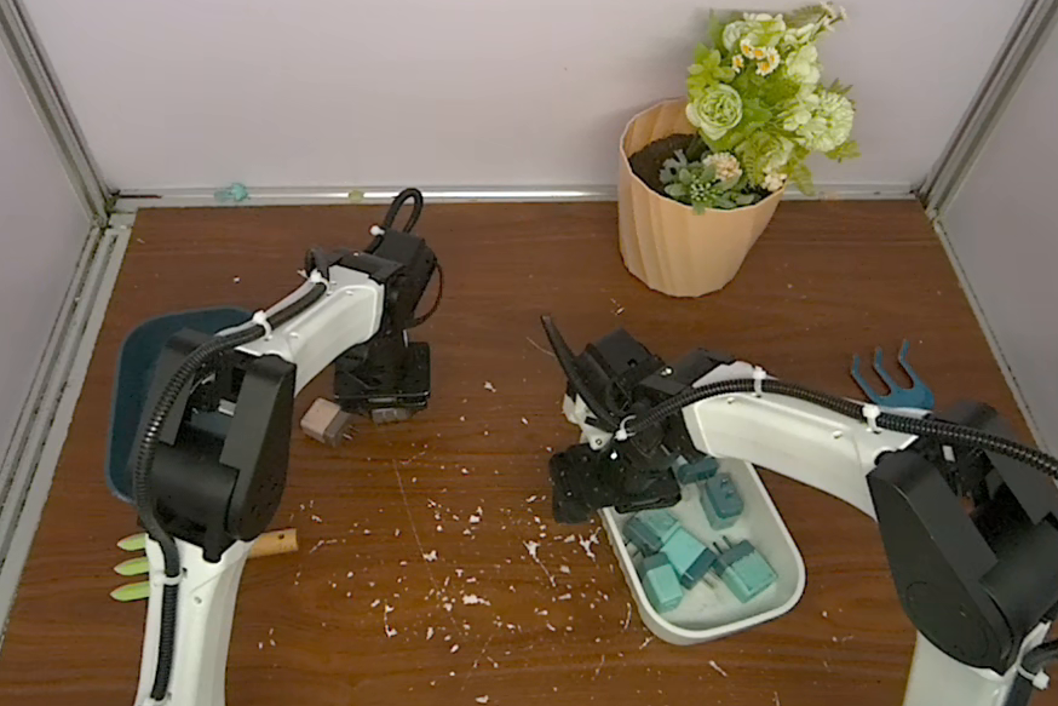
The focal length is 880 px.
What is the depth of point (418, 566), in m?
0.900
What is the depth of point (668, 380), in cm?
69.3
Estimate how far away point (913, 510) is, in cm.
48.6
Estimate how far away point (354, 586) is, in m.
0.889
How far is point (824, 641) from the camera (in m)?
0.851
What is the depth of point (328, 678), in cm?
83.4
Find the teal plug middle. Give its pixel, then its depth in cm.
(686, 557), 87.0 cm
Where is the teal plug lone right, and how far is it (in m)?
(722, 501), 0.891 m
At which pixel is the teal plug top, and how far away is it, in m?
(662, 585), 0.842 m
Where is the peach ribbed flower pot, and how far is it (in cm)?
(671, 245), 103.4 cm
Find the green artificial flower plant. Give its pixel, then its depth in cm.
(760, 99), 94.3 cm
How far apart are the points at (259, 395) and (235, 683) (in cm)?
40.7
